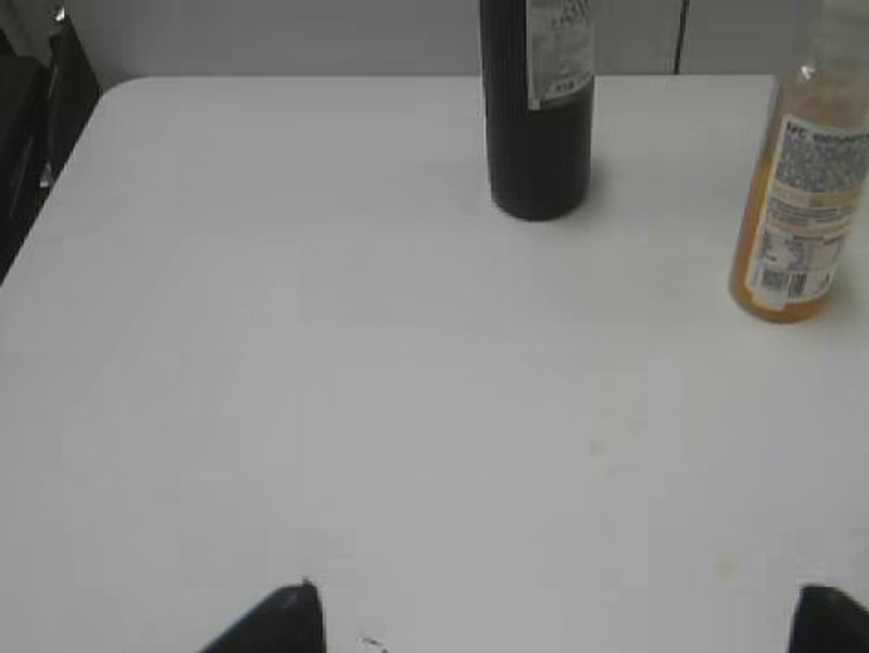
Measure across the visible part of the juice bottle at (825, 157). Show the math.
True size ≈ 4.6 cm
Endpoints: (765, 137), (867, 172)
Size in pixels = √((867 − 765)² + (172 − 137)²) = 108 px
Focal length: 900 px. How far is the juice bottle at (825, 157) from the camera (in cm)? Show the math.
Distance from the camera = focal length × true size / size in pixels = 900 × 4.6 / 108 = 38.3 cm
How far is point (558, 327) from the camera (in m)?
0.469
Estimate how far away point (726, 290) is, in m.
0.484
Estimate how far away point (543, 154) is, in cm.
48.5
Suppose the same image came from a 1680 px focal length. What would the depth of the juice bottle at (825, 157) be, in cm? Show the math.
Distance from the camera = focal length × true size / size in pixels = 1680 × 4.6 / 108 = 71.6 cm
